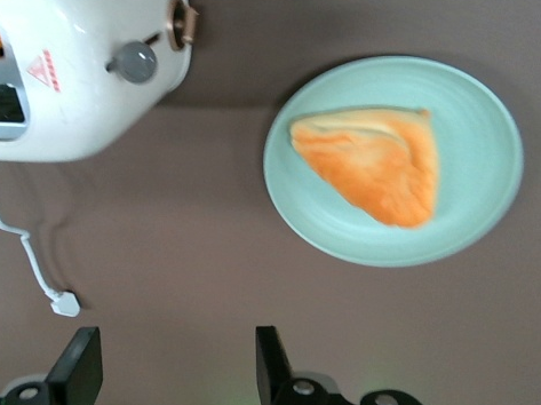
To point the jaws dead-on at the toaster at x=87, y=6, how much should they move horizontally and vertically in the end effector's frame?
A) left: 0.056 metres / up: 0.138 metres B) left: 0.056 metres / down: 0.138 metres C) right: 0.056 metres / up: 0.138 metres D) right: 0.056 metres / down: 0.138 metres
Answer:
A)
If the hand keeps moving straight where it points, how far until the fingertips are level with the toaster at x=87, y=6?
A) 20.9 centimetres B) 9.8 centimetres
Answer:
B)
